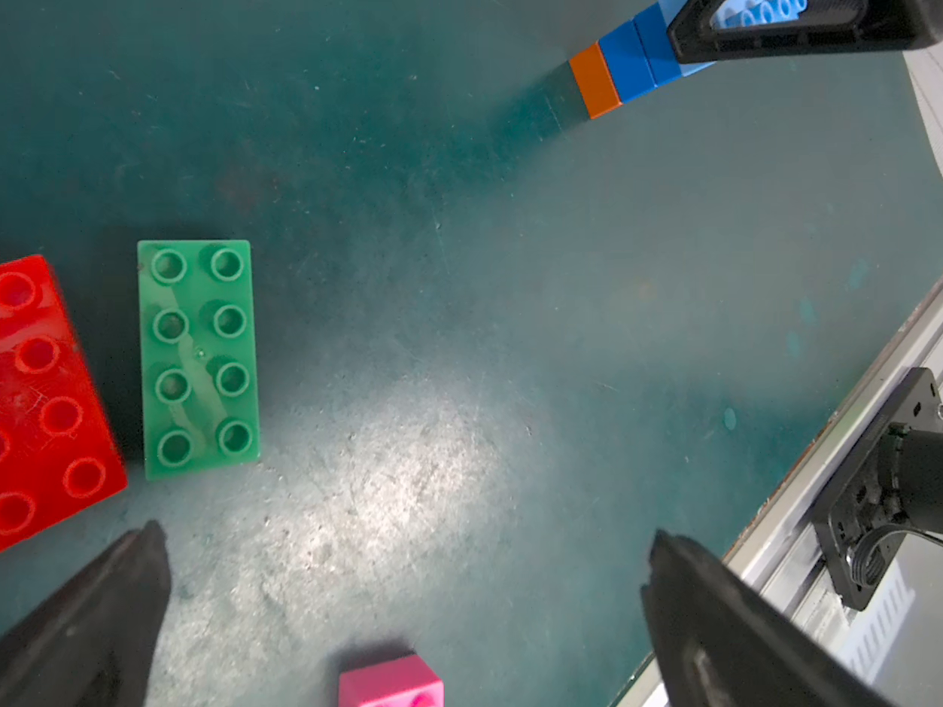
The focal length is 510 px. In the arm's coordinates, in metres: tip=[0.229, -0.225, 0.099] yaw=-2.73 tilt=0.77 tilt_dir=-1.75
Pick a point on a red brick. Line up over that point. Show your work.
Red brick: pixel (7, 401)
Where the gripper would land: (288, 478)
Offset right in the picture: about -0.075 m
Offset up in the picture: about 0.027 m
Picture right, in the arm's axes = (cos(yaw), sin(yaw)) = (cos(-2.73), sin(-2.73)) = (-0.916, -0.400)
Picture up, in the arm's axes = (-sin(yaw), cos(yaw)) = (0.400, -0.916)
Move = offset right * picture right + offset up * picture up = -0.075 * (-0.916, -0.400) + 0.027 * (0.400, -0.916) = (0.080, 0.005) m
Goal = tip + move = (0.229, -0.225) + (0.080, 0.005) = (0.309, -0.220) m
Length of the move = sqrt(0.080^2 + 0.005^2) = 0.080 m
Lined up to begin with (within 0.02 m)? 0.080 >= 0.02, so no
